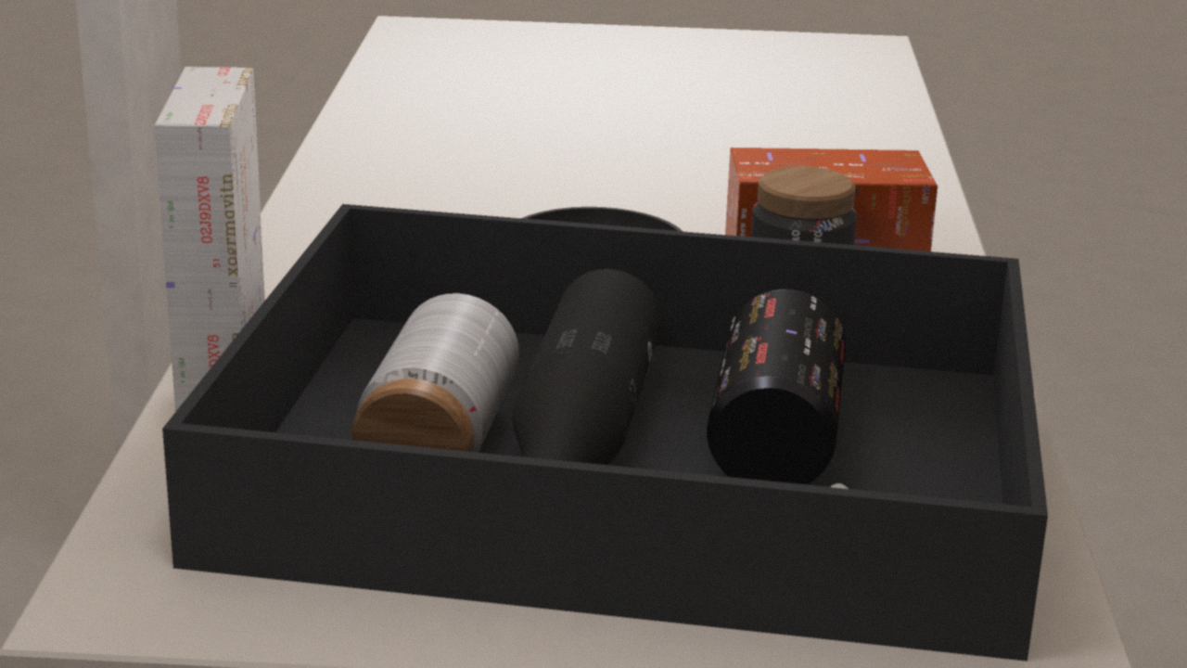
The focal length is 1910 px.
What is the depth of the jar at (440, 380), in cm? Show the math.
True size ≈ 6.4 cm
Opposite edges: (386, 355), (498, 407)
Apparent size = sqrt((498 - 386)^2 + (407 - 355)^2) = 123 px
Distance from the camera = focal length * true size / apparent size = 1910 * 6.4 / 123 = 99.4 cm
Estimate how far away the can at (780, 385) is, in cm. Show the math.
True size ≈ 6.4 cm
Opposite edges: (718, 379), (840, 391)
Apparent size = sqrt((840 - 718)^2 + (391 - 379)^2) = 123 px
Distance from the camera = focal length * true size / apparent size = 1910 * 6.4 / 123 = 99.4 cm
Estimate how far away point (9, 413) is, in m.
2.862
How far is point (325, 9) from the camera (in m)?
4.992
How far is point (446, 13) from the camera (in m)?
4.988
